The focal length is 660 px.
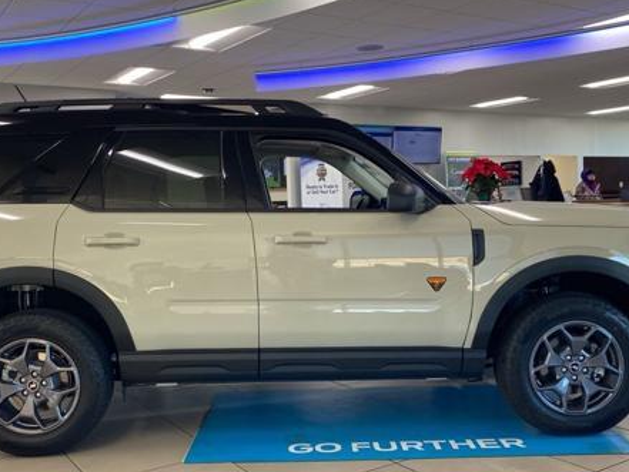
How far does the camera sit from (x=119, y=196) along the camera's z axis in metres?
3.13

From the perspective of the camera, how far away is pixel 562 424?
3233 millimetres

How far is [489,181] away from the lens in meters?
5.29

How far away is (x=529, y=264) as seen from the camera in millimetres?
3160

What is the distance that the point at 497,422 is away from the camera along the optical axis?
3.52 meters

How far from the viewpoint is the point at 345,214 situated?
124 inches

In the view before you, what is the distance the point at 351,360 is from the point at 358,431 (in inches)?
21.4

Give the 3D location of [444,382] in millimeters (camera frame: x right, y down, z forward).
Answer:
(844, 958, 4327)

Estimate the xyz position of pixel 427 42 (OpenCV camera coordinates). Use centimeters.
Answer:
(155, -268, 922)

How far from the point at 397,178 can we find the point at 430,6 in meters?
4.77

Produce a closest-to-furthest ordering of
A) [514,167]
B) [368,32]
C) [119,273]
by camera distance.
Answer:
[119,273] < [368,32] < [514,167]

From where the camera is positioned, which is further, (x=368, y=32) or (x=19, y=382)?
(x=368, y=32)

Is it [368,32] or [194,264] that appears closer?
[194,264]

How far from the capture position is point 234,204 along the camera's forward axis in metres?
3.16

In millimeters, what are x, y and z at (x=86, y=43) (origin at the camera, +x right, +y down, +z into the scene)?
(-3031, -2555, 8674)

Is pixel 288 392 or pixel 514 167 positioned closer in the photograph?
pixel 288 392

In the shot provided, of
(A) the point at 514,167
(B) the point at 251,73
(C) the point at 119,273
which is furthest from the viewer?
(A) the point at 514,167

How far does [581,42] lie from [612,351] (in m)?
7.35

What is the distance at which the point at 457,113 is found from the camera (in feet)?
53.8

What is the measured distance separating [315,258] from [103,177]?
3.59 feet

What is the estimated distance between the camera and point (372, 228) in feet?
10.2

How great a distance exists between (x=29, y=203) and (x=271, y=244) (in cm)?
117

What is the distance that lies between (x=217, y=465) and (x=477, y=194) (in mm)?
3202
